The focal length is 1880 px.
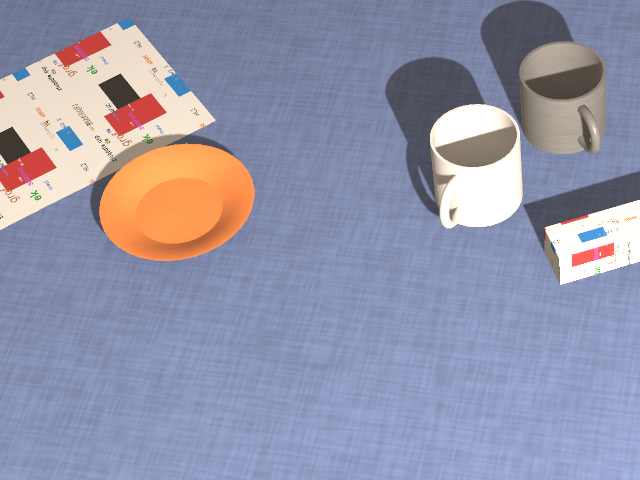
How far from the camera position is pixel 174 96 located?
208.9 cm

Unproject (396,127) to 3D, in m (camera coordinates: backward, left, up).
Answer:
(-2.019, -0.082, 0.121)

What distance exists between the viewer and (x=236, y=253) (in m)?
1.928

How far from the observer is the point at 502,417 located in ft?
5.765

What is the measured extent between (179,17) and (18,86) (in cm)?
20.2

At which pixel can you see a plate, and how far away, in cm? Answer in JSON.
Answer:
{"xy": [176, 202], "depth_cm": 197.8}

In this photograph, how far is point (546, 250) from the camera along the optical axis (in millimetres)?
1869

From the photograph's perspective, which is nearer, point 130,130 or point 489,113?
point 489,113

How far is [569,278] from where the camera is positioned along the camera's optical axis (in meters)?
1.848

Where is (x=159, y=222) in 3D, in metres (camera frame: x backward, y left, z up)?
(-1.962, 0.167, 0.018)

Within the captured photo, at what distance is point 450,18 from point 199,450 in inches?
24.60

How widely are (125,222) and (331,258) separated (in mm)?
224

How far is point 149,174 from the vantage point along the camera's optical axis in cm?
200.1

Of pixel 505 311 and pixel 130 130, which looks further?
pixel 130 130

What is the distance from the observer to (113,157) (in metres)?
2.038

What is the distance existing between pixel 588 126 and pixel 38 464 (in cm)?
64.2

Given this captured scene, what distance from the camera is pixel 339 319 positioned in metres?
1.856

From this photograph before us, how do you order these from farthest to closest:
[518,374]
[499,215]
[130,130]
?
1. [130,130]
2. [499,215]
3. [518,374]
